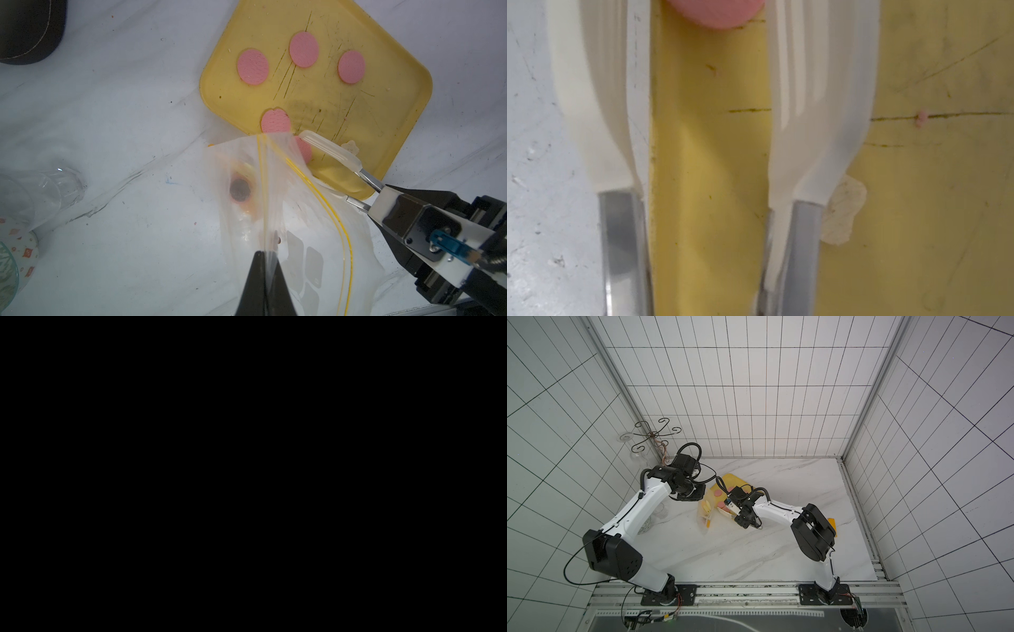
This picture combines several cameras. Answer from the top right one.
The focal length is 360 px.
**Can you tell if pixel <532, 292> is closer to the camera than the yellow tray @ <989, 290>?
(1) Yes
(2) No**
(1)

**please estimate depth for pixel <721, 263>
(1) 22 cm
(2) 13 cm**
(2)

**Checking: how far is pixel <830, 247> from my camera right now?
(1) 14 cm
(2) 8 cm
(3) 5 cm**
(1)

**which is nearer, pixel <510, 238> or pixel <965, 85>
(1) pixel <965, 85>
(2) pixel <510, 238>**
(2)

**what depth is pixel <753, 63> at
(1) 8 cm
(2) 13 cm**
(2)

